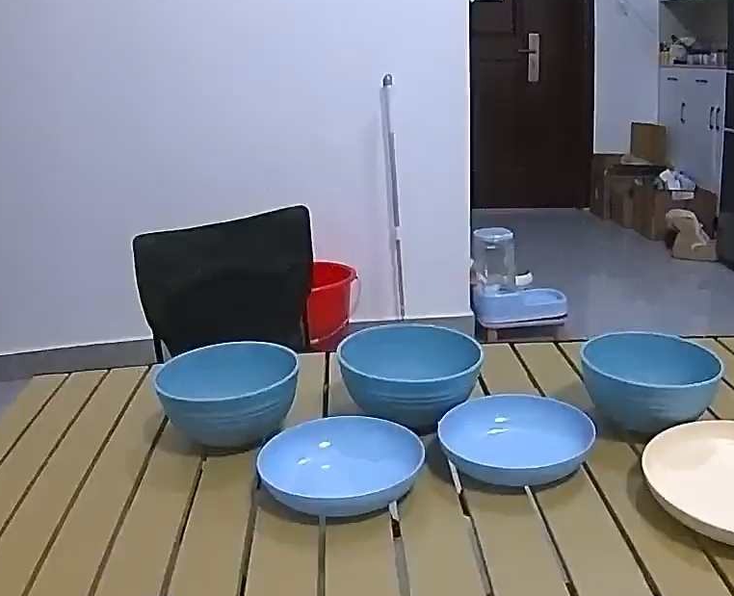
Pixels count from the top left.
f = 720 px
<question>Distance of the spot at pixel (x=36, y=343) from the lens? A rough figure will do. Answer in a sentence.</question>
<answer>From the lens, the spot at pixel (x=36, y=343) is about 2.2 metres away.</answer>
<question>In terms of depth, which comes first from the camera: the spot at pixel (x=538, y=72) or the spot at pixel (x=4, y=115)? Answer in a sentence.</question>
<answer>Checking the spot at pixel (x=538, y=72) against the spot at pixel (x=4, y=115), the one with less depth is the spot at pixel (x=4, y=115).</answer>
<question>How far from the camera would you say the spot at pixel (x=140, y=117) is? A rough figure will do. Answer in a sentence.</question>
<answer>Looking through the camera, the spot at pixel (x=140, y=117) is about 2.0 metres away.</answer>
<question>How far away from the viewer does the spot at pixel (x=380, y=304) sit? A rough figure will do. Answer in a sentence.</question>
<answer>In camera coordinates, the spot at pixel (x=380, y=304) has a depth of 2.2 metres.</answer>
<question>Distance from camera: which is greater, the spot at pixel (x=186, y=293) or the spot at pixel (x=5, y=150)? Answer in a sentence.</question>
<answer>Depth comparison of the spot at pixel (x=186, y=293) and the spot at pixel (x=5, y=150): the farther is the spot at pixel (x=5, y=150).</answer>
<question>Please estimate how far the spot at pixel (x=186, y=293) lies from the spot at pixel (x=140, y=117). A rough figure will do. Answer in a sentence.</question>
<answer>The 3D distance between the spot at pixel (x=186, y=293) and the spot at pixel (x=140, y=117) comes to 0.9 metres.</answer>
